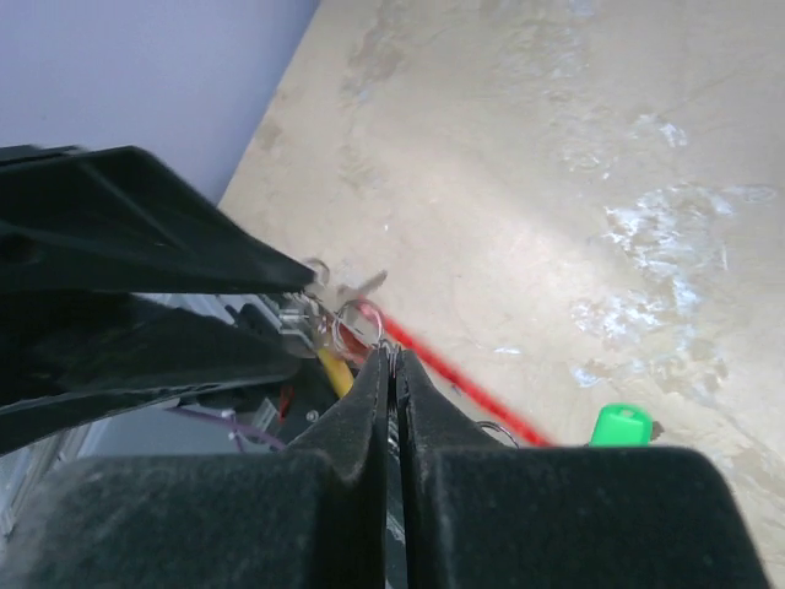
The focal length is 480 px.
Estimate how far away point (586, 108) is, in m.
0.432
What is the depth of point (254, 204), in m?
0.667
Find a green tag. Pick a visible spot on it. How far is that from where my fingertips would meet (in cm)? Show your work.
Where the fingertips would meet: at (396, 352), depth ≈ 15.0 cm
Green tag: at (622, 432), depth ≈ 37.9 cm
Ahead = object depth − fingertip depth = 37.9 − 15.0 = 22.9 cm
Right of the fingertips ≈ 17.7 cm
Down from the fingertips ≈ 8.8 cm
Total distance = √(ahead² + right² + down²) = √(22.9² + 17.7² + 8.8²) = 30.3 cm
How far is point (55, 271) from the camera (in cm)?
12.4
